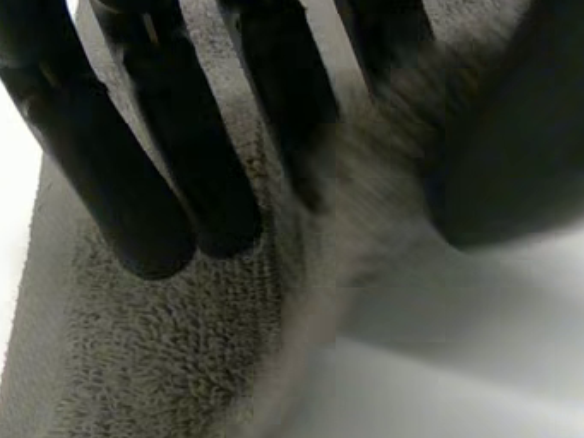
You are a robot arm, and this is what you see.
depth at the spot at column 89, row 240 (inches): 6.4
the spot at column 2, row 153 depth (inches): 8.6
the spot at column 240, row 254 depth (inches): 5.7
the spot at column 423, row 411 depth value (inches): 4.6
